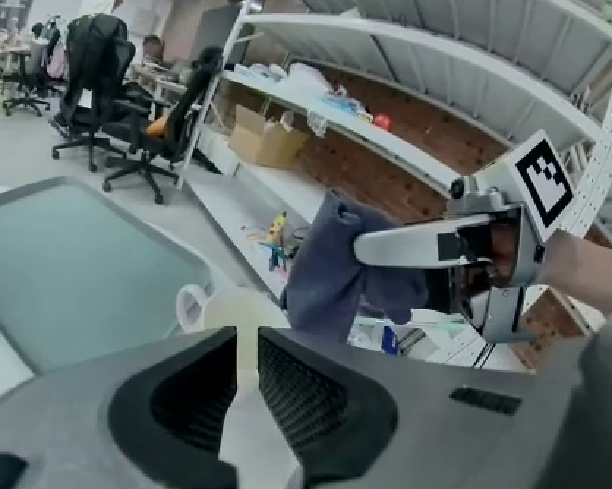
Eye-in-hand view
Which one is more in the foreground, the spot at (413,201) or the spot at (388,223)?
spot at (388,223)
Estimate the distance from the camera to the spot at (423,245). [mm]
156
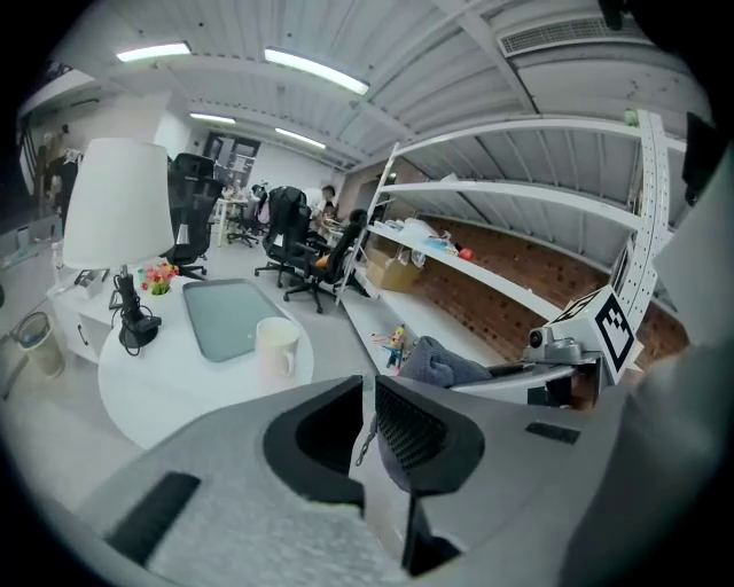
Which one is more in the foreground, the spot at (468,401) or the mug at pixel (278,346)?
spot at (468,401)
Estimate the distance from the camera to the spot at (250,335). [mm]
369
